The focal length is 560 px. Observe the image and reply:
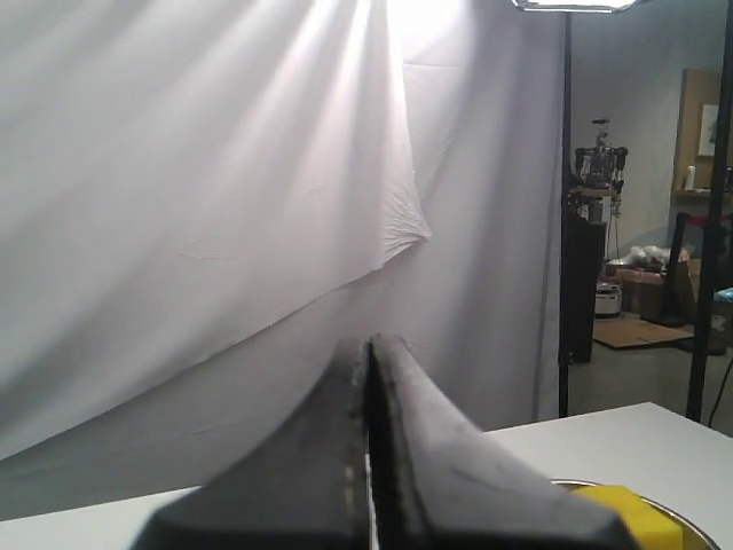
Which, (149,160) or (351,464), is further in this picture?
(149,160)

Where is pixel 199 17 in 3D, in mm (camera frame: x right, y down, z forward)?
(-315, -443, 1087)

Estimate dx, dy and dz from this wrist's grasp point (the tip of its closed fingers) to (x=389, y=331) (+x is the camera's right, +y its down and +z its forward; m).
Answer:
(0.060, 0.166, 1.234)

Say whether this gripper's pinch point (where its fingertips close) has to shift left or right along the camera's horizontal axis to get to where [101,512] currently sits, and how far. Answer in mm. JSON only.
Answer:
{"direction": "left", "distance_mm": 318}

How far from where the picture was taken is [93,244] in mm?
1083

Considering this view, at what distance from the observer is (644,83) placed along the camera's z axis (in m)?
3.981

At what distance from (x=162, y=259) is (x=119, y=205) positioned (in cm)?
13.1

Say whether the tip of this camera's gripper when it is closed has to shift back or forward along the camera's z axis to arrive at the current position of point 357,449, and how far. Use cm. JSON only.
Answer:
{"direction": "back", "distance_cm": 4.6}

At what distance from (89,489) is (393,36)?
1144 mm

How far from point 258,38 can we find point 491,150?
58.8cm

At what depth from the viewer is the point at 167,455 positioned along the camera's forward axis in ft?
3.974

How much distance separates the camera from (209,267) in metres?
1.177

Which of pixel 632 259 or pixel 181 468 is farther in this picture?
pixel 632 259

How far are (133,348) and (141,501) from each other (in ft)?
1.595

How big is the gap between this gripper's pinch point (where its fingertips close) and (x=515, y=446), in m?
0.822

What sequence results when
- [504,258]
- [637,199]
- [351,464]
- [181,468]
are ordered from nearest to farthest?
[351,464], [181,468], [504,258], [637,199]

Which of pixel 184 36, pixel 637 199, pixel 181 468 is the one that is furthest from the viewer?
pixel 637 199

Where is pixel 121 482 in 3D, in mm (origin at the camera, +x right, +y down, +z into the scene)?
(-503, 484, 1181)

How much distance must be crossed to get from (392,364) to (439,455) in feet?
0.099

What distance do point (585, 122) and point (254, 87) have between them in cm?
329.4

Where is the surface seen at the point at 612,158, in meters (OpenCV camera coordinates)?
(1.747, -0.641, 4.006)

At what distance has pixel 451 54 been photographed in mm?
1286

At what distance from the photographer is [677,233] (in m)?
4.047

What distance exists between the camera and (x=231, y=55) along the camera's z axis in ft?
3.676

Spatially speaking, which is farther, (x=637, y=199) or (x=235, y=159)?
(x=637, y=199)

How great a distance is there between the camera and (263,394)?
50.17 inches

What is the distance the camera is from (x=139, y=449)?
1186 mm
